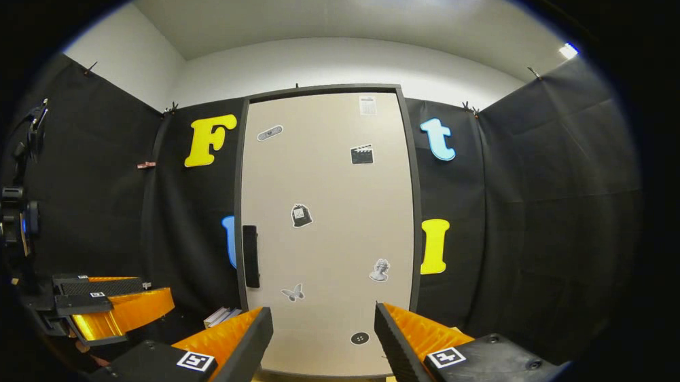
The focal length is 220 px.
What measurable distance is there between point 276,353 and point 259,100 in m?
0.688

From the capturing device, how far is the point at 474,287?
85.3 centimetres

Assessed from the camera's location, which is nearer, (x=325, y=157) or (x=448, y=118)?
(x=325, y=157)

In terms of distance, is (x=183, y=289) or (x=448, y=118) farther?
(x=448, y=118)

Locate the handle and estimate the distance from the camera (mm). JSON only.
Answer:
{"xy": [250, 257], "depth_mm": 379}

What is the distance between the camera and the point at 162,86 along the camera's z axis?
0.928 m

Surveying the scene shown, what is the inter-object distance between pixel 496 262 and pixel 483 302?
239mm

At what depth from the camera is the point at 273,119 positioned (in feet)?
1.491

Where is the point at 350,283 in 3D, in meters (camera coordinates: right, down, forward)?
(0.024, 0.196, 0.375)

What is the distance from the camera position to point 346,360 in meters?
0.340

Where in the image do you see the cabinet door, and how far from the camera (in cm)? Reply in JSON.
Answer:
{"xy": [327, 231], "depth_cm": 39.7}

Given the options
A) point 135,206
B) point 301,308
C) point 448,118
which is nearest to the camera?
point 301,308

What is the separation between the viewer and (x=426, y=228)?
0.903 meters

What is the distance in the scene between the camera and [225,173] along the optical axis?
89.2 centimetres

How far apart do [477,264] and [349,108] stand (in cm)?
99.6

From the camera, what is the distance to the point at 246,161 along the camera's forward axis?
44.2 centimetres

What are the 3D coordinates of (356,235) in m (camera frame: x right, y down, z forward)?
(0.032, 0.092, 0.390)

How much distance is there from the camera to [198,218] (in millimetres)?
840

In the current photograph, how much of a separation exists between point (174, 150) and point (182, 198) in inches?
12.58
